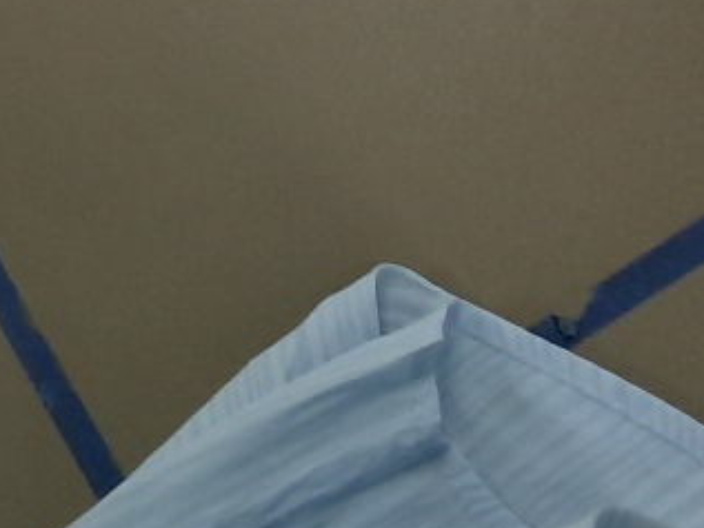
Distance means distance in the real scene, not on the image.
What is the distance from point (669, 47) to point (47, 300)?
185 mm

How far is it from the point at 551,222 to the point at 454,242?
0.084ft

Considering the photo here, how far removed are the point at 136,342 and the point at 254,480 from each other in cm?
5.1

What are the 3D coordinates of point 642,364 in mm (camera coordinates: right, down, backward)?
(72, 25, -267)

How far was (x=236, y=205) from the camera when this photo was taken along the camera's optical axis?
0.948 ft

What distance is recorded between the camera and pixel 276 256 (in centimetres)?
28.5

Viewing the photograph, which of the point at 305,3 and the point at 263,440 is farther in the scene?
the point at 305,3

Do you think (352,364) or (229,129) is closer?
(352,364)

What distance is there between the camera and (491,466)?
0.871 feet

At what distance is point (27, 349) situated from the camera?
0.952 feet

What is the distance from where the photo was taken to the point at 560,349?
0.881 ft

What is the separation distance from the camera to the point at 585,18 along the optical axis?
0.283 metres

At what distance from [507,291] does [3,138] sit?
0.155 metres

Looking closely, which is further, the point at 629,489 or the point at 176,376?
the point at 176,376

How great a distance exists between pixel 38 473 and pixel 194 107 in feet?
0.372

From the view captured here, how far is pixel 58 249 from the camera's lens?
29.4cm

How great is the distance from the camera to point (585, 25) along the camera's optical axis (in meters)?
0.282

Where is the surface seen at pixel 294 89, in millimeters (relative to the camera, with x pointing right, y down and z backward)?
(-17, -50, -292)

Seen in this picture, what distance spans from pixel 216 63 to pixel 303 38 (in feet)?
0.087

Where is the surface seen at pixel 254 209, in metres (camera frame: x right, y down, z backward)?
(-0.028, -0.015, -0.288)

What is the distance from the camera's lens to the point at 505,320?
0.895 feet
